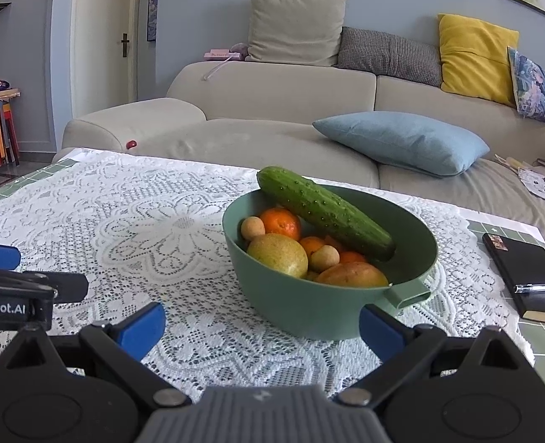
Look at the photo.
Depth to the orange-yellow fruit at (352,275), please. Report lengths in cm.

Depth: 24.8 cm.

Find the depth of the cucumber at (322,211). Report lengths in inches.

About 12.0 in from the camera.

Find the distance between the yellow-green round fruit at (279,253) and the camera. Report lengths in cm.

I'd estimate 26.8 cm.

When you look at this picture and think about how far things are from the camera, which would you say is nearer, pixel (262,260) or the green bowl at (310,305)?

That would be the green bowl at (310,305).

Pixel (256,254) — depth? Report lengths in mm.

Approximately 273 mm.

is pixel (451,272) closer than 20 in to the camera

yep

